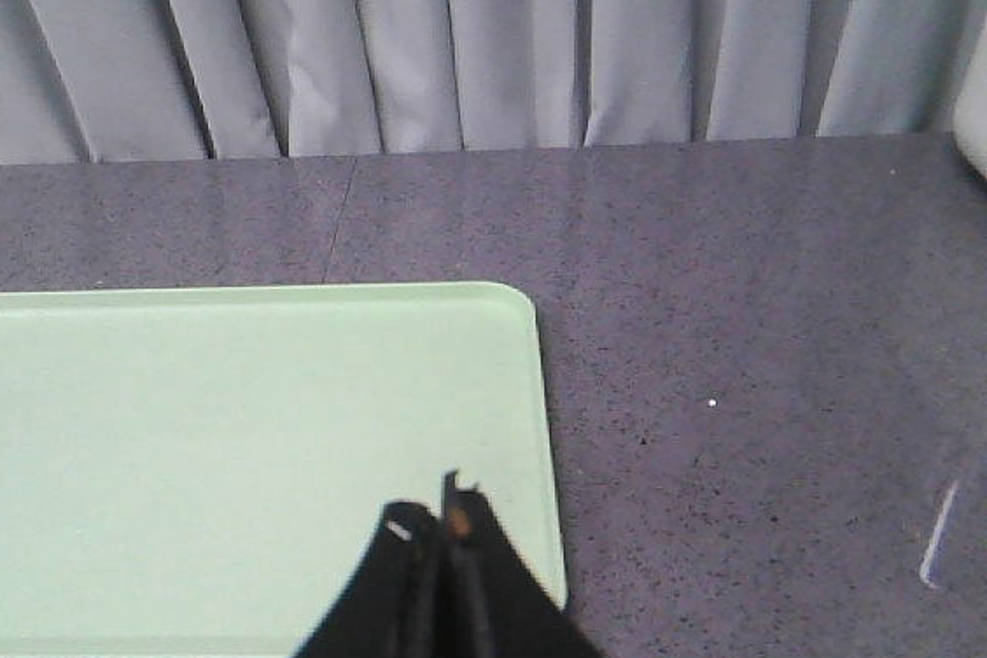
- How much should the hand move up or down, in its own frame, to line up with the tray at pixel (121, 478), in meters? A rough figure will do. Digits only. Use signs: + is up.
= -0.15
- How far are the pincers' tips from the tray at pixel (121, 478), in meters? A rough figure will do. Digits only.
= 0.34
